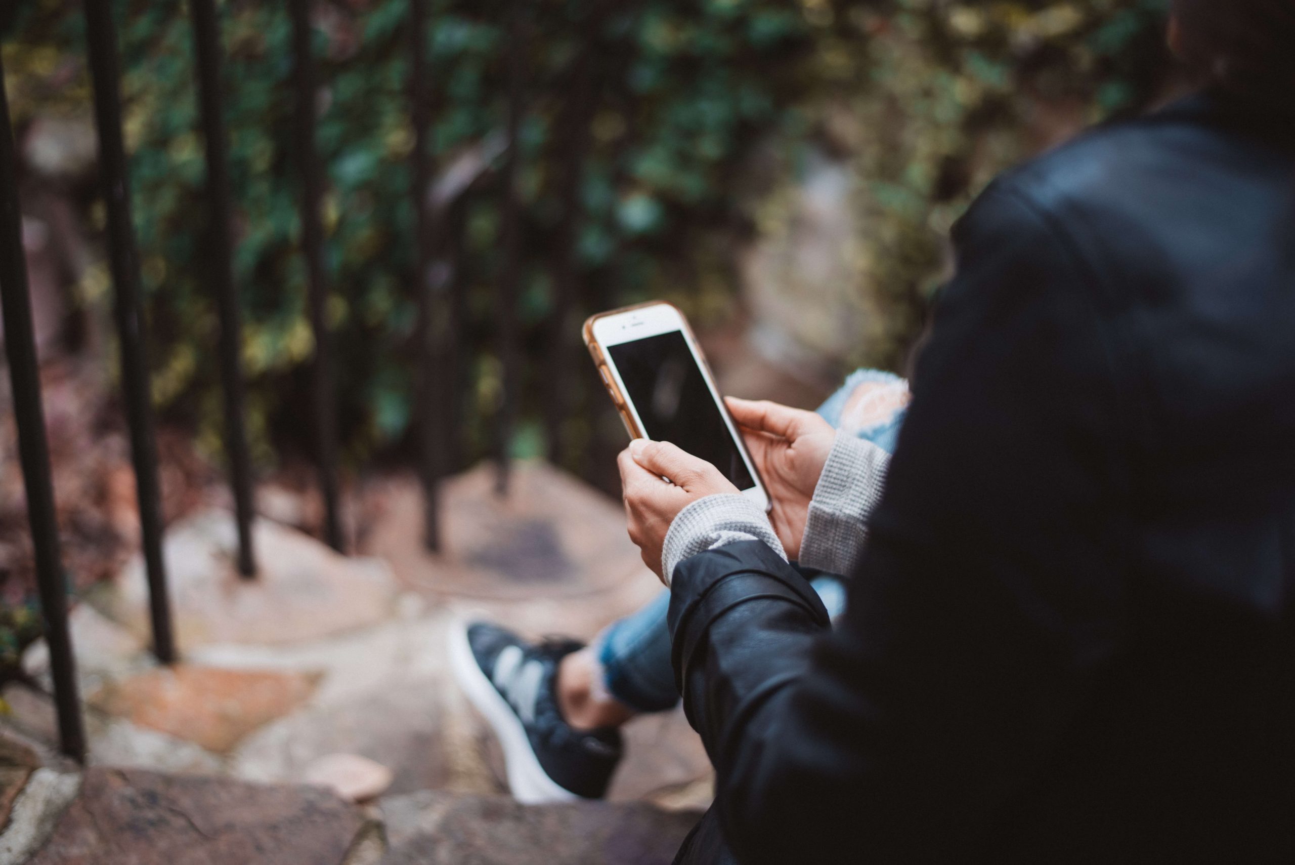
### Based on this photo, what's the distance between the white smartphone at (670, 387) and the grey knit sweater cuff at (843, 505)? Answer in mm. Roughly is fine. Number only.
117

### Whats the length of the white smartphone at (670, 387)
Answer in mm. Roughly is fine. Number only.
143

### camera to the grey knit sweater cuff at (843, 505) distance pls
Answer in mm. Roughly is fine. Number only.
652

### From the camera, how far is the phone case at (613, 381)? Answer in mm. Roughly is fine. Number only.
686

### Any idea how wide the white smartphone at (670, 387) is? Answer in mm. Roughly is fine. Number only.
58

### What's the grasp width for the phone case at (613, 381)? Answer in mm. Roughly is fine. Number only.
63

